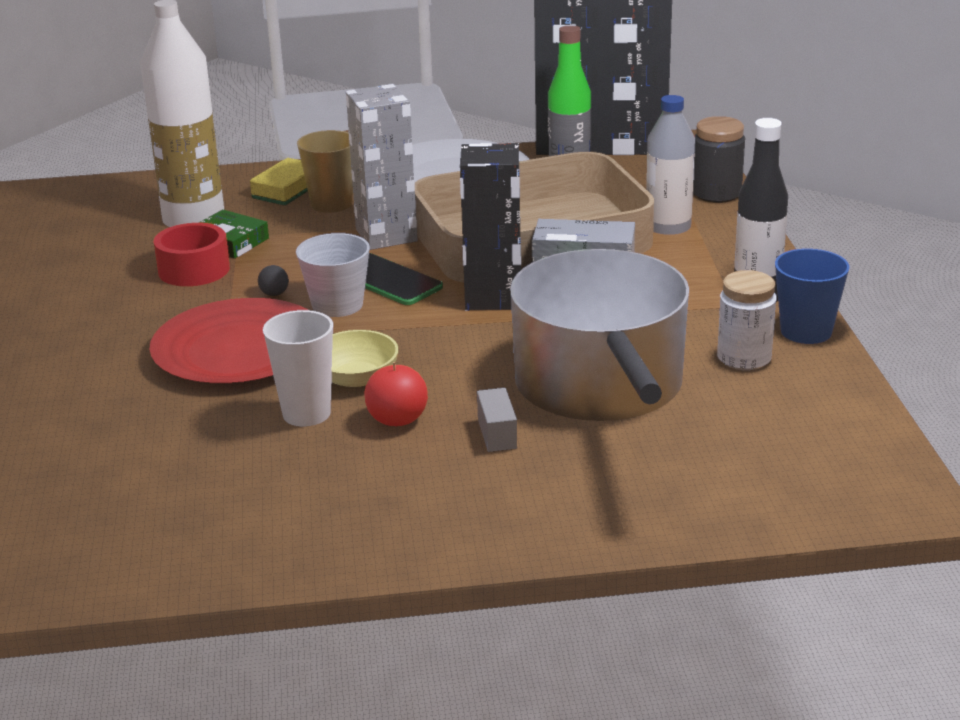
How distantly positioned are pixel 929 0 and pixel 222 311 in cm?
274.0

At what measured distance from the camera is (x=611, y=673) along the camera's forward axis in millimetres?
2750

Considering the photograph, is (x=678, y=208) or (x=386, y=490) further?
(x=678, y=208)

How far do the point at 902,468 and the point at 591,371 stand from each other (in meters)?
0.342

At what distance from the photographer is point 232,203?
7.425 feet

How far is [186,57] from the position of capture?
81.90 inches

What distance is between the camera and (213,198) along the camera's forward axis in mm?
2187

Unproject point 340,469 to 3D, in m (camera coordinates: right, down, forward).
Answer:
(-0.148, 0.116, 1.658)

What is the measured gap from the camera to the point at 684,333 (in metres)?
1.747

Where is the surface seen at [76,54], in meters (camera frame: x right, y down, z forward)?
(-1.321, -1.000, 5.109)

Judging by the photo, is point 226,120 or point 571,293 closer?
point 571,293

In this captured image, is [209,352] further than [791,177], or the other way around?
[791,177]

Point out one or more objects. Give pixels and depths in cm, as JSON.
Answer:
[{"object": "plate", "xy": [219, 340], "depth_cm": 190.1}, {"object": "bottle", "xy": [762, 205], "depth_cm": 187.9}]

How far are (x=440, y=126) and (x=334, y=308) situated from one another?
6.258 feet

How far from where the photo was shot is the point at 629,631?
2.846 meters

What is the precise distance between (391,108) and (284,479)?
0.601 m

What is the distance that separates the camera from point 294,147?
3.693m

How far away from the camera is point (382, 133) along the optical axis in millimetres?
2041
